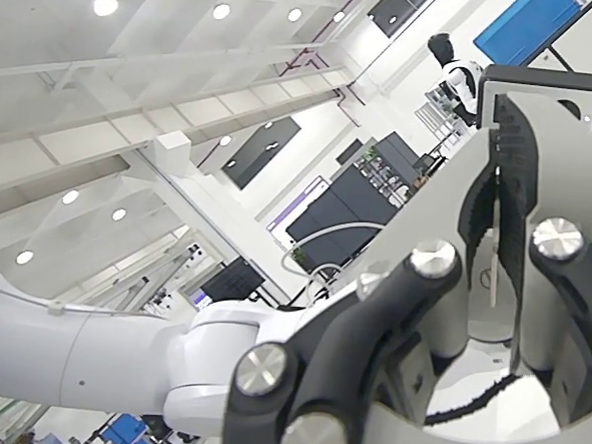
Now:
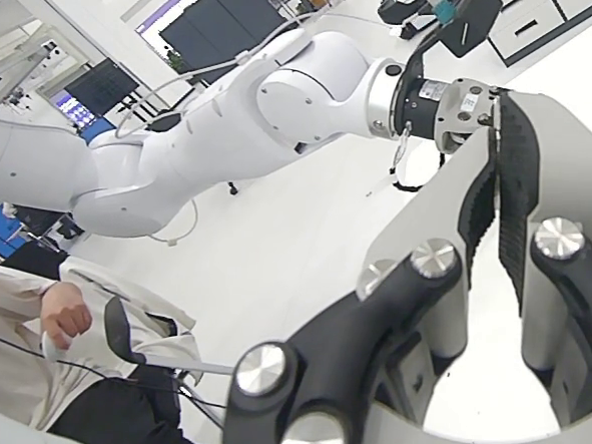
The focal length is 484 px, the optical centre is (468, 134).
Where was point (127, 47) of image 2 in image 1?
[258, 244]
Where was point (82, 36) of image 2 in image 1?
[221, 237]
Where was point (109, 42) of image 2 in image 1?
[243, 241]
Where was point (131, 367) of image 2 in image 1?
out of view
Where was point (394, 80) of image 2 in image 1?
hidden
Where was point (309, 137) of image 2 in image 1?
hidden
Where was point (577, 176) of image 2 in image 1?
moved
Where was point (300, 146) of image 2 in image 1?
hidden
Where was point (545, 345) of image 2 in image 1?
on the gripper
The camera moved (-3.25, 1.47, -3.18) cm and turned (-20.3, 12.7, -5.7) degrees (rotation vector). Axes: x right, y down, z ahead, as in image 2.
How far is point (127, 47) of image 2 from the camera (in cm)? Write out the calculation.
Same point in image 1: (258, 244)
Lens distortion: too large to triangulate
Depth by eye: about 445.9 cm
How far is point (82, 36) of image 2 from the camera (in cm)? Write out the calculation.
Same point in image 1: (221, 237)
Lens distortion: too large to triangulate
Depth by eye: about 427.4 cm
